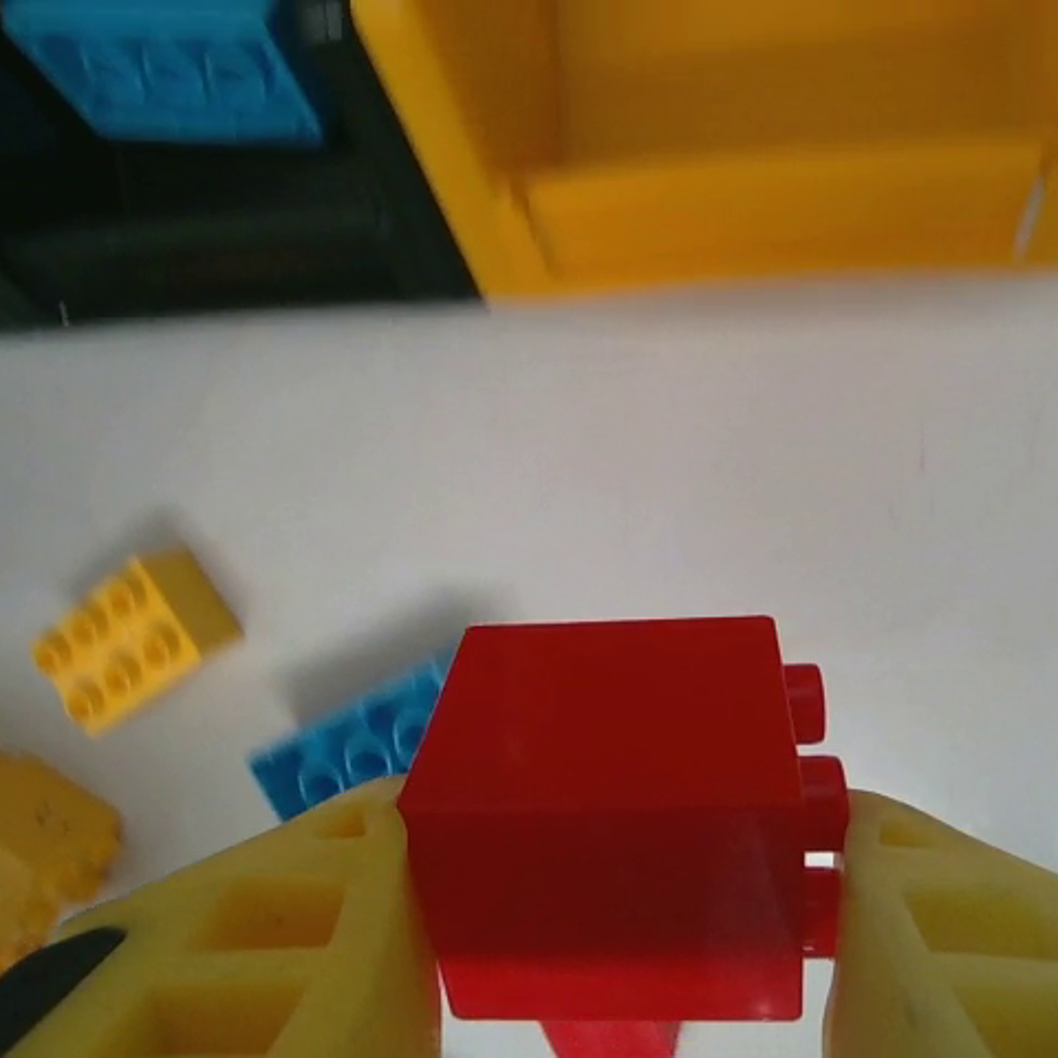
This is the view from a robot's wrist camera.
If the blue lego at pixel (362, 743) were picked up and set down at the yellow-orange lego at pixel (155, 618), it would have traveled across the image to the left.
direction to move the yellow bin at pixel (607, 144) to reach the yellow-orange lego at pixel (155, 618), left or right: left
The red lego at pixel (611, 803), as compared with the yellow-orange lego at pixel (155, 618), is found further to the right in the image.
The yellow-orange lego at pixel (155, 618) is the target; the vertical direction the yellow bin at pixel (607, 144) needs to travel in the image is down.
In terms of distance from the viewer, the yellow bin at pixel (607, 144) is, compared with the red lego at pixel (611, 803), farther.
